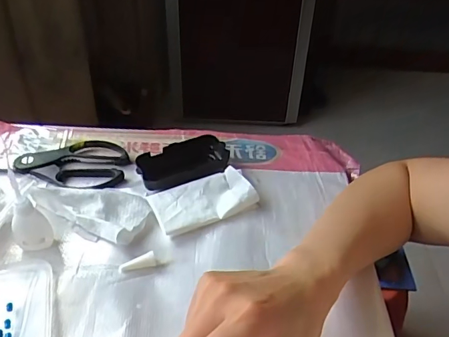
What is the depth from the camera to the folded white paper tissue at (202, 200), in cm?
49.2
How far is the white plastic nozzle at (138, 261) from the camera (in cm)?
42.3
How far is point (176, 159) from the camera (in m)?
0.516
